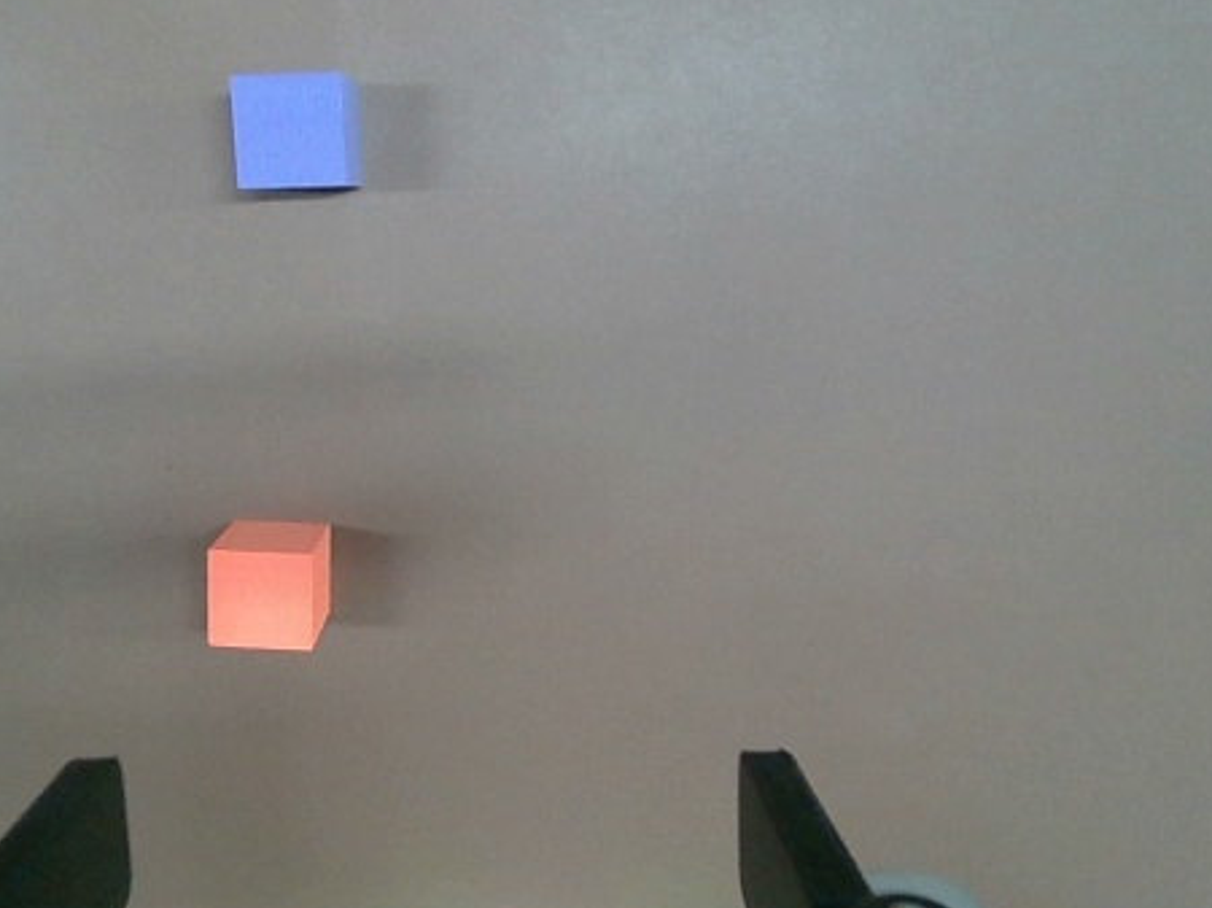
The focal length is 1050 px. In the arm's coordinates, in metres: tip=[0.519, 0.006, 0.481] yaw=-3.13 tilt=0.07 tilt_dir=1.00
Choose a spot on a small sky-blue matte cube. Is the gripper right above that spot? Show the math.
Small sky-blue matte cube: pixel (294, 119)
Going straight down, the gripper lands at: (507, 352)
Gap right in the picture ≈ -0.109 m
Gap up in the picture ≈ 0.134 m
Picture right, in the arm's axes = (cos(yaw), sin(yaw)) = (cos(-3.13), sin(-3.13)) = (-1.000, -0.012)
Picture up, in the arm's axes = (-sin(yaw), cos(yaw)) = (0.012, -1.000)
Move = gap right × picture right + gap up × picture up = -0.109 × (-1.000, -0.012) + 0.134 × (0.012, -1.000) = (0.111, -0.133) m
New position = tip + move = (0.519, 0.006) + (0.111, -0.133) = (0.630, -0.127) m
Distance to move = √(0.111² + (-0.133)²) = 0.173 m
Lined up (within 0.02 m)? 0.173 ≥ 0.02, so no
